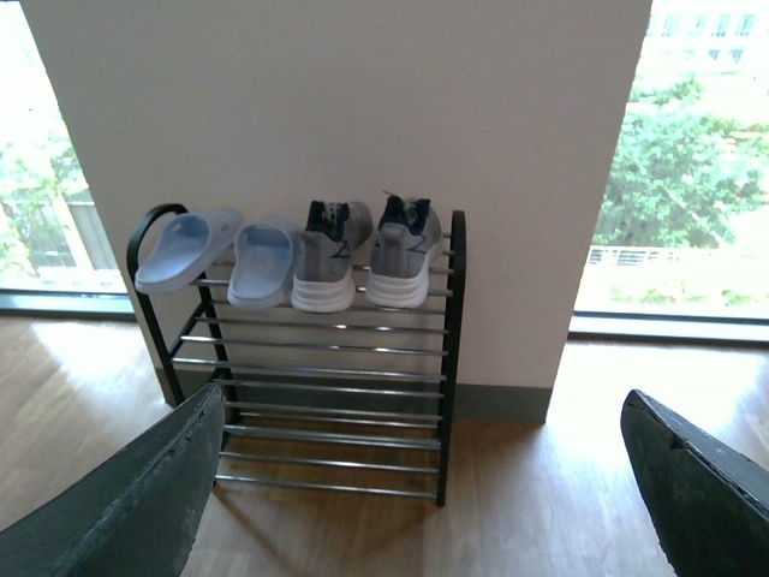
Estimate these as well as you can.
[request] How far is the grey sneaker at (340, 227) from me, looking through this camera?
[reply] 24.9 inches
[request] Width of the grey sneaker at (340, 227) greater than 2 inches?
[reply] yes
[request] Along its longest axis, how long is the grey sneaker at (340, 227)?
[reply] 6.2 inches
